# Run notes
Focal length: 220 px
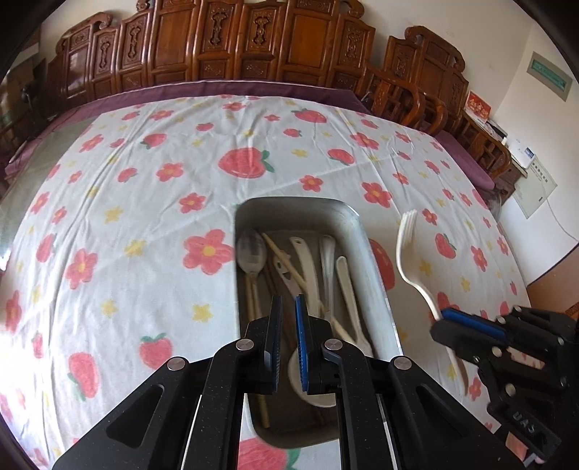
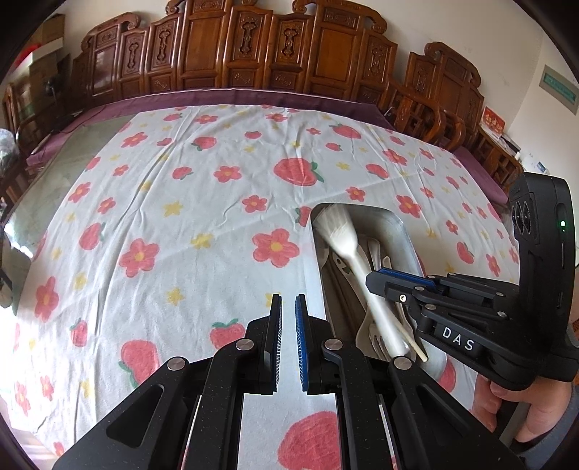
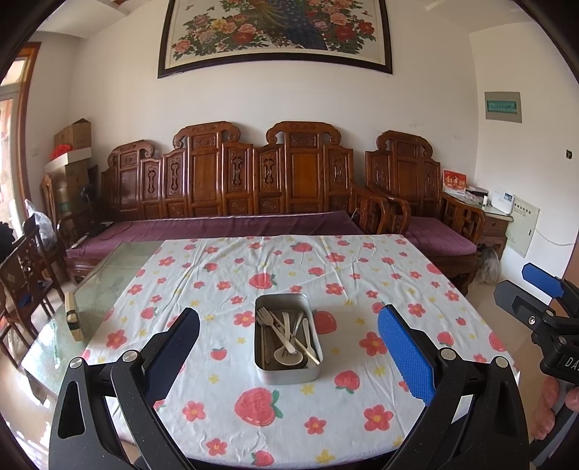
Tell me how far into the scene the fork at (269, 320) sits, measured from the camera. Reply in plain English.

The fork at (269, 320) has a depth from the camera of 48.8 cm.

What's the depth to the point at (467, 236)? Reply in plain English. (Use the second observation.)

Relative to the camera, the point at (467, 236) sits at a depth of 34.7 cm.

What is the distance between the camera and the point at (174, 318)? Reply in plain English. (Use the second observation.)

The point at (174, 318) sits 19.8 cm from the camera.

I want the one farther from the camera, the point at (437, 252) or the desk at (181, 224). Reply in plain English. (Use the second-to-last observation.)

Comparing the desk at (181, 224) and the point at (437, 252), the more distant object is the point at (437, 252).

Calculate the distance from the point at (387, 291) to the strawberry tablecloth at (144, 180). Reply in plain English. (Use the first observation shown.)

The distance of the point at (387, 291) from the strawberry tablecloth at (144, 180) is about 35.8 cm.

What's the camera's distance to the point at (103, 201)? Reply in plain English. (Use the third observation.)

The z-distance from the camera to the point at (103, 201) is 142.6 cm.

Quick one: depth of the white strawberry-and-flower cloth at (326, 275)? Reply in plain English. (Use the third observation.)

The camera depth at the white strawberry-and-flower cloth at (326, 275) is 67.6 cm.

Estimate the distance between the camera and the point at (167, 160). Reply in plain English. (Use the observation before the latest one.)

The distance between the lens and the point at (167, 160) is 33.7 cm.

